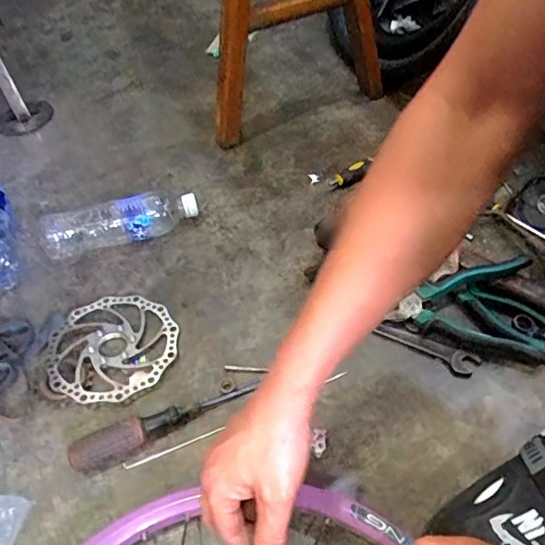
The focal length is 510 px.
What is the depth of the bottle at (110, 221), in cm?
71.4
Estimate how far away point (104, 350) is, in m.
0.60
